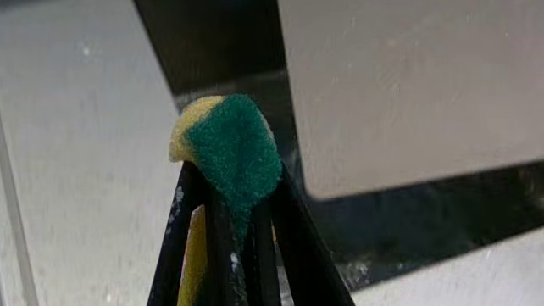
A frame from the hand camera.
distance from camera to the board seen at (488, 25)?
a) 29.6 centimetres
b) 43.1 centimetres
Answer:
b
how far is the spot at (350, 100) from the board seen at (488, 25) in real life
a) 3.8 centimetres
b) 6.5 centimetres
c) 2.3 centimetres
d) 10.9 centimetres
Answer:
d
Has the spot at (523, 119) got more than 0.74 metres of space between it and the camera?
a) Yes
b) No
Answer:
b
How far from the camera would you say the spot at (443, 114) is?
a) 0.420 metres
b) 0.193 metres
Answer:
a
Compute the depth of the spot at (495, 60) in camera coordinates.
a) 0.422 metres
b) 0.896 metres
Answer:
a
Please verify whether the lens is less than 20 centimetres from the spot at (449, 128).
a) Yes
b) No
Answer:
b
